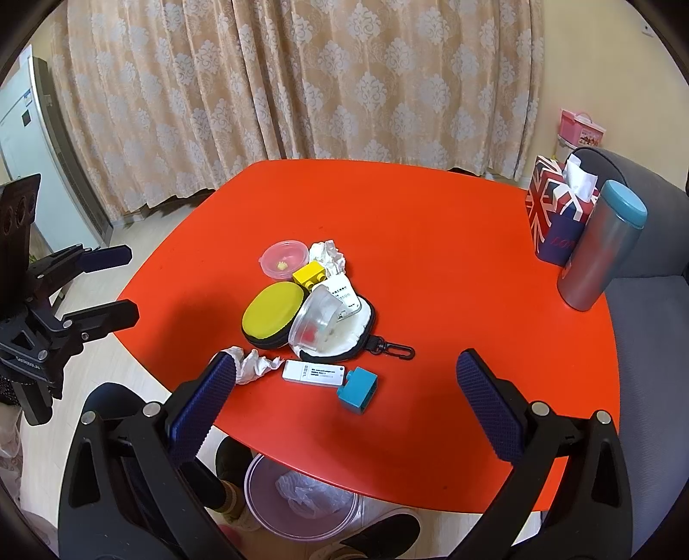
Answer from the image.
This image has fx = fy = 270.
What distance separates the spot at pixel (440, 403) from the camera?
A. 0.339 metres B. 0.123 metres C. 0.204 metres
C
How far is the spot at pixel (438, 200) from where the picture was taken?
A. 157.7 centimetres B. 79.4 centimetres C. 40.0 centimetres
C
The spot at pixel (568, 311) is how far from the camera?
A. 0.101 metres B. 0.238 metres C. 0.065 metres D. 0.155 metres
B
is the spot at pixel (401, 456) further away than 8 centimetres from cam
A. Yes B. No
A
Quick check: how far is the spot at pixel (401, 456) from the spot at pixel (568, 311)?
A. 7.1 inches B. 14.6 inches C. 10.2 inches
C
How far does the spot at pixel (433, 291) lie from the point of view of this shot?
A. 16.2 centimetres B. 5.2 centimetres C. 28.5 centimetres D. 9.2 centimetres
C
